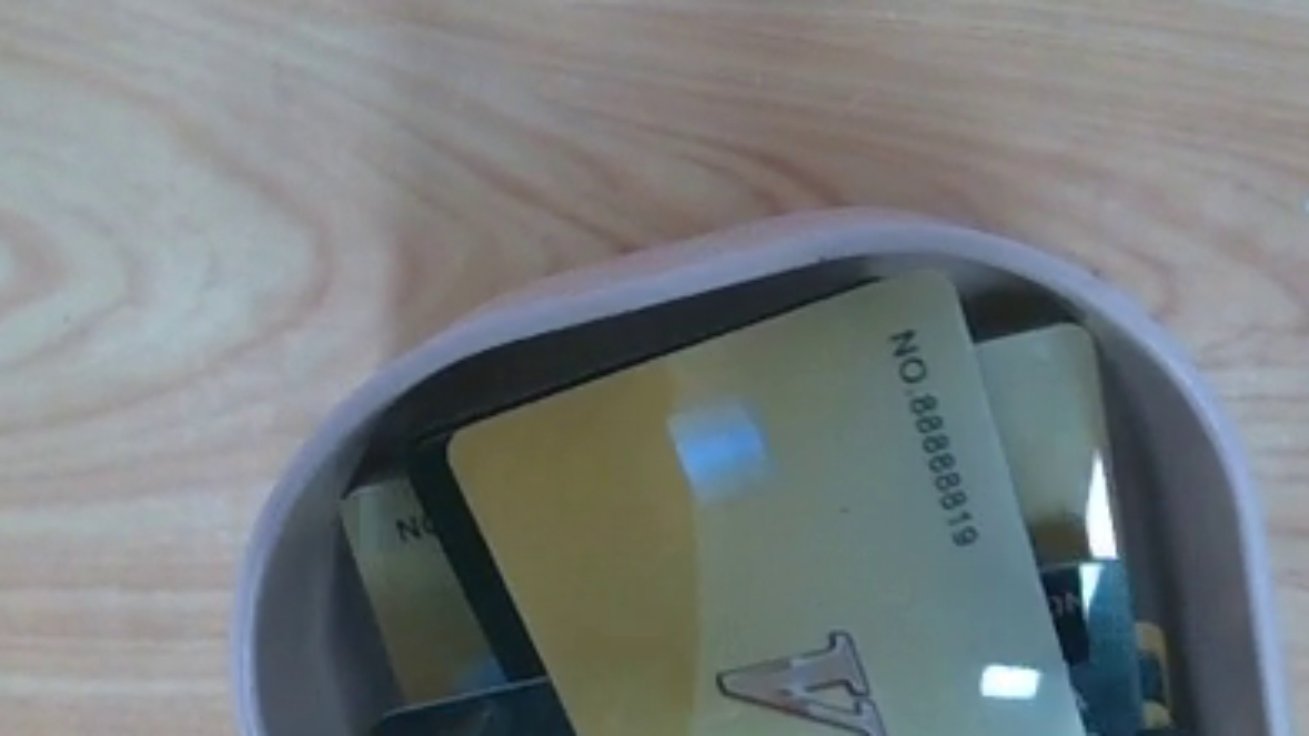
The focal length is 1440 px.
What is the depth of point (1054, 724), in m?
0.166
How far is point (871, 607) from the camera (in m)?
0.158
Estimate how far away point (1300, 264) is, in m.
0.176
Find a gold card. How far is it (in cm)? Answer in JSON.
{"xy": [741, 504], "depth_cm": 15.5}
